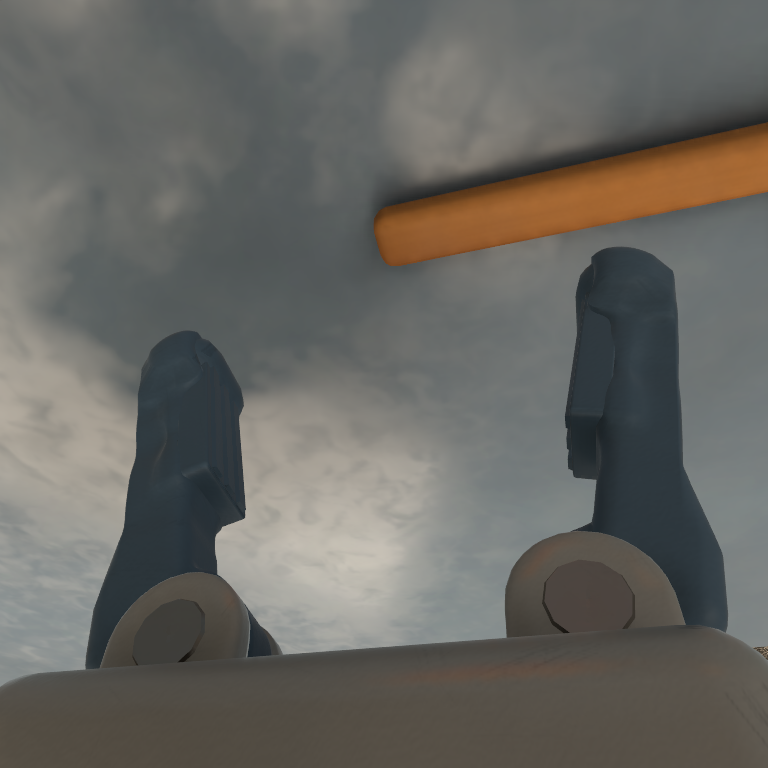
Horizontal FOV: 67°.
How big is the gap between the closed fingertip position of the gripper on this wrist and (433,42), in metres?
0.194

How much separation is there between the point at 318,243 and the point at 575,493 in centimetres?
28.8

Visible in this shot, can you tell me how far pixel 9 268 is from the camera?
341mm

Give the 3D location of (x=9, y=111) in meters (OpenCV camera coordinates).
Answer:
(-0.182, -0.133, 0.281)

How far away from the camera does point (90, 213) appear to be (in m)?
0.316

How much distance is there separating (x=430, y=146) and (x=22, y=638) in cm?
72.9

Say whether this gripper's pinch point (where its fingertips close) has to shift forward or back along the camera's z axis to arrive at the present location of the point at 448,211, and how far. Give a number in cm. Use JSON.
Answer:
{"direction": "forward", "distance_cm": 16.4}

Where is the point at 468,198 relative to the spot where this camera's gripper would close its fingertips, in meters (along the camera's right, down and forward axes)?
(0.039, -0.081, 0.163)

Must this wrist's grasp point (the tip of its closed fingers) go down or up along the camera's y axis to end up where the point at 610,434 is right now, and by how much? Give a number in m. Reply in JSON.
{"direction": "down", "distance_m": 0.018}

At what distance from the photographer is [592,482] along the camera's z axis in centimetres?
45.3

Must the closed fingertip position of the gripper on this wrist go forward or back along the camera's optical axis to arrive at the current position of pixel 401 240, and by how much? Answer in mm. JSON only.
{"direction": "forward", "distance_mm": 173}

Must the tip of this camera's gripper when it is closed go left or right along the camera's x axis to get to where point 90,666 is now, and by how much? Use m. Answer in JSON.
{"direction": "left", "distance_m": 0.040}

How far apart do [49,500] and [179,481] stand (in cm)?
48.1

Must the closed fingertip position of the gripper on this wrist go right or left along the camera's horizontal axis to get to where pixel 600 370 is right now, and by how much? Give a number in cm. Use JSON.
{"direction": "right", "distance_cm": 3.1}

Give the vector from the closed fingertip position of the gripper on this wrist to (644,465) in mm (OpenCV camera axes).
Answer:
(31, 21, -48)

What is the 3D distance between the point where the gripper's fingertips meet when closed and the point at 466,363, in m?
0.260

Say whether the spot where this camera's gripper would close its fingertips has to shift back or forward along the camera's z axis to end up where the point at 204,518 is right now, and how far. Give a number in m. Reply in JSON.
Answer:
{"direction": "back", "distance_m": 0.025}

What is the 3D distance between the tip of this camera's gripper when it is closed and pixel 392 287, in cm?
22.3

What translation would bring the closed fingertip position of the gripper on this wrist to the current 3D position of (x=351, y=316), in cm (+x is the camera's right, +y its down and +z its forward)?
(-2.2, -3.1, 23.3)

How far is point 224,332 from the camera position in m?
0.367
